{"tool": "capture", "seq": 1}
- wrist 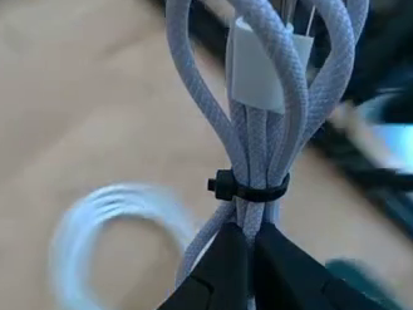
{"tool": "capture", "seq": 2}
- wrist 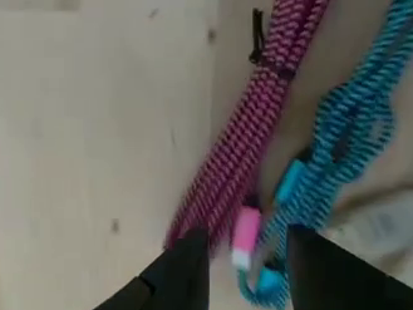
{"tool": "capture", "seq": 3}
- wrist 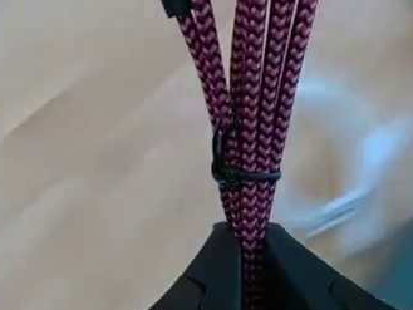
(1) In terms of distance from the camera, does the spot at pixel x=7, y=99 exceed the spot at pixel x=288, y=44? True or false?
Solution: True.
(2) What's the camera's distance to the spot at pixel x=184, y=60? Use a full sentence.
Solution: The distance from the camera to the spot at pixel x=184, y=60 comes out to 350 mm.
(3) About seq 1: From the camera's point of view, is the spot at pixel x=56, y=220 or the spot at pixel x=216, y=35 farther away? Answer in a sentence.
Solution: Comparing how far the spot at pixel x=216, y=35 and the spot at pixel x=56, y=220 are from the camera, the farther is the spot at pixel x=216, y=35.
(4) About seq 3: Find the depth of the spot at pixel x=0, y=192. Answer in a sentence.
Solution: The spot at pixel x=0, y=192 lies at roughly 273 mm from the camera.
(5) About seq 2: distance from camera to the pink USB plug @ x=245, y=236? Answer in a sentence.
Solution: The picture puts the pink USB plug @ x=245, y=236 at a depth of 158 mm.
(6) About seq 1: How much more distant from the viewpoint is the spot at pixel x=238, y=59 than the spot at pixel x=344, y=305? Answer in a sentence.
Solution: Along the viewing axis, the spot at pixel x=238, y=59 lies beyond the spot at pixel x=344, y=305 by 26 mm.
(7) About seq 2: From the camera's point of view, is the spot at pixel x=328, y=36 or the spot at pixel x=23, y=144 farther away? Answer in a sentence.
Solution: When the spot at pixel x=23, y=144 and the spot at pixel x=328, y=36 are compared by camera distance, the farther is the spot at pixel x=23, y=144.
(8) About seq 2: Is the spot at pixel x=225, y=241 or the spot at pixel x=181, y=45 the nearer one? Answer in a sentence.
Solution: Looking at the spot at pixel x=225, y=241 and the spot at pixel x=181, y=45, what sits nearer the lens is the spot at pixel x=181, y=45.
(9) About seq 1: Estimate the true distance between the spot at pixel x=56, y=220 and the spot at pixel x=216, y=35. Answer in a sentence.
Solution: As the crow flies, the spot at pixel x=56, y=220 to the spot at pixel x=216, y=35 is 333 mm.
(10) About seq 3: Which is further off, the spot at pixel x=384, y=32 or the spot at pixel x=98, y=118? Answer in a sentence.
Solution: Of the pair the spot at pixel x=384, y=32 and the spot at pixel x=98, y=118, the one farther out is the spot at pixel x=384, y=32.
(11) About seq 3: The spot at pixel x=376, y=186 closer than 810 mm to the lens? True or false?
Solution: True.
